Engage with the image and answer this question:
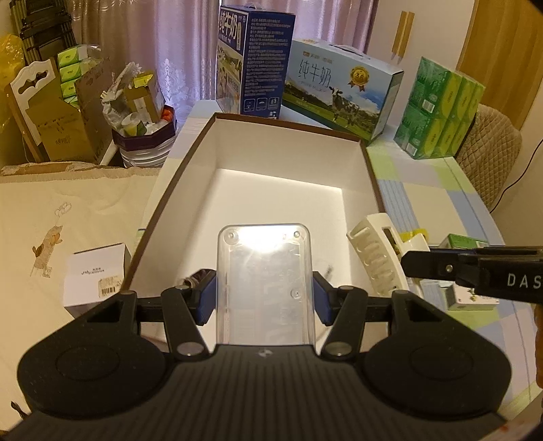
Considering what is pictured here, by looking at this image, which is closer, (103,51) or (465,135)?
(465,135)

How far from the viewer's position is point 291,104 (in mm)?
644

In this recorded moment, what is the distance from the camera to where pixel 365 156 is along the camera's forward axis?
353 mm

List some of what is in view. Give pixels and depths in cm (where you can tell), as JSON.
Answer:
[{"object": "clear case", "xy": [265, 282]}, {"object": "small white box", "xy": [98, 275], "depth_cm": 36.5}, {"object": "open box", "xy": [288, 153], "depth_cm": 41.6}]

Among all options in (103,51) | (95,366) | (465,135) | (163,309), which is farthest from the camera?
(103,51)

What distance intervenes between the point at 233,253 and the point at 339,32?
4.820 ft

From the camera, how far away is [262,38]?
1.211 ft

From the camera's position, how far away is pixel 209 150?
0.38 metres

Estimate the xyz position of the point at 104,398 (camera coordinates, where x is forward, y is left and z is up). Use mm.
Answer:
(36, 36, -40)

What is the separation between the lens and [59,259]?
558 millimetres

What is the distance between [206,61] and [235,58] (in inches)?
41.08

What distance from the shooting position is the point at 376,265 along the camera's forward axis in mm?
165

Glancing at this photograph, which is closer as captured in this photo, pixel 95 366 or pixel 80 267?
pixel 95 366

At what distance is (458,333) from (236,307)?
101 mm

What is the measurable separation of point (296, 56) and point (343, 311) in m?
0.63

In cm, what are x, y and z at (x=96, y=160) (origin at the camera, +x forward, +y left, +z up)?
(86.0, 70.6, 22.4)

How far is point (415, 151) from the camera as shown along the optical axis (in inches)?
22.22

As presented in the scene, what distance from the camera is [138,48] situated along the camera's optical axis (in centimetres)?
111.5
